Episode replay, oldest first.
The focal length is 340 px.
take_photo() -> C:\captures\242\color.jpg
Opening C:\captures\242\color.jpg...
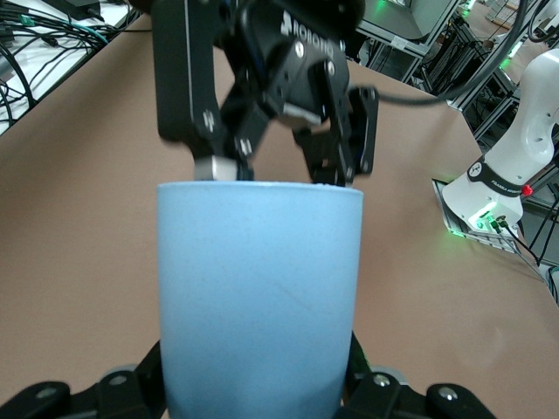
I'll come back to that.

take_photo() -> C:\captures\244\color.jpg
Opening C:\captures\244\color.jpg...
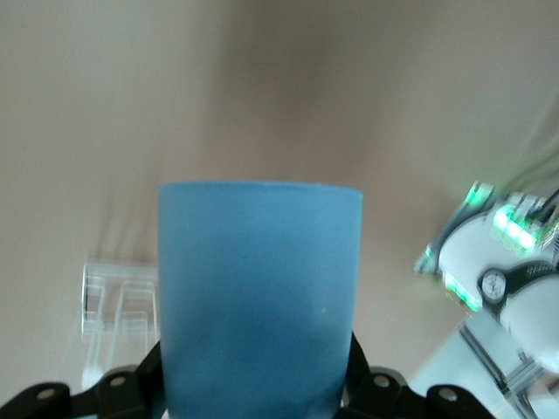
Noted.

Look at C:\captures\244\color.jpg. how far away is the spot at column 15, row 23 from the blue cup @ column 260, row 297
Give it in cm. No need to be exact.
35
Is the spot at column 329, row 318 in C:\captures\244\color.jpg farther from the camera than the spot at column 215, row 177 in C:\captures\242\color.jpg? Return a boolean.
false
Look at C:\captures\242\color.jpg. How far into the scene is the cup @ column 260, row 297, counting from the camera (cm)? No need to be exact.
11
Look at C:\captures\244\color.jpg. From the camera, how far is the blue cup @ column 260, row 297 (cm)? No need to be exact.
11
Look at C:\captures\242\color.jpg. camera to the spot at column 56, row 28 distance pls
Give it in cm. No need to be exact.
74
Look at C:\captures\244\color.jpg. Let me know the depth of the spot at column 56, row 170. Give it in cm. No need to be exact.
37
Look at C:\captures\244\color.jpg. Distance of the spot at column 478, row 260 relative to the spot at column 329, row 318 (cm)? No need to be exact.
54
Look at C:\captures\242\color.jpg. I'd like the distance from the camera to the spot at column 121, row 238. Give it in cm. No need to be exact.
52
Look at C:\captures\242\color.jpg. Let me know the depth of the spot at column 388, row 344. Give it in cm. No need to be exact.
56
